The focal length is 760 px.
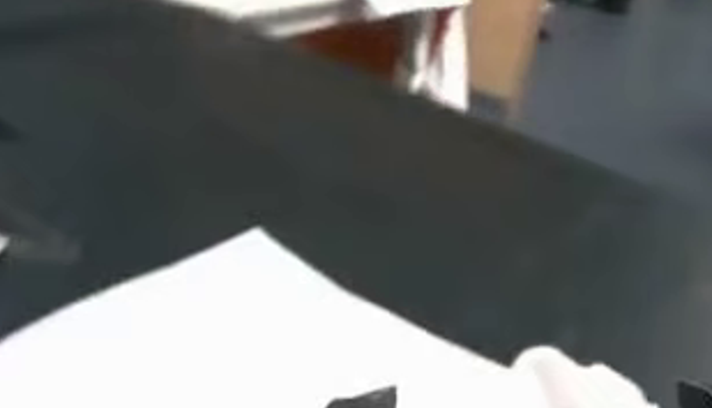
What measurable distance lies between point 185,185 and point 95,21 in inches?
13.69

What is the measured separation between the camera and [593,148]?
2811 mm

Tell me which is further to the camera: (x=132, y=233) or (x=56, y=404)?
(x=132, y=233)

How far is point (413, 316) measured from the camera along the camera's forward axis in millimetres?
434

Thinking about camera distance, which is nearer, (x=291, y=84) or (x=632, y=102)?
(x=291, y=84)

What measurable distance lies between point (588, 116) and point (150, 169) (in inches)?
110.99

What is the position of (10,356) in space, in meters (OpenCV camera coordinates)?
(-0.152, 0.069, 0.373)

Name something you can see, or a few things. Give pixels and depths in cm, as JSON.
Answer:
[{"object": "shirt", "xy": [155, 386], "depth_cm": 36.1}]

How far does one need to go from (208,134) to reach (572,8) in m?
4.651

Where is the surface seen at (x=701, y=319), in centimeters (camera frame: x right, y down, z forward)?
(22.0, 7.4, 45.2)

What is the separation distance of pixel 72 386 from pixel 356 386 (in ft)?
0.404

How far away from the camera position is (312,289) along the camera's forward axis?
0.439m

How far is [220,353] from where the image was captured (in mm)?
385

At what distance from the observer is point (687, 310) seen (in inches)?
18.04

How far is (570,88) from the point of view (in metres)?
3.396

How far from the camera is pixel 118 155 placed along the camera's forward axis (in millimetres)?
569

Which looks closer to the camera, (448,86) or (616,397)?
(616,397)

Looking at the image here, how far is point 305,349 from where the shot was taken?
39.3 centimetres
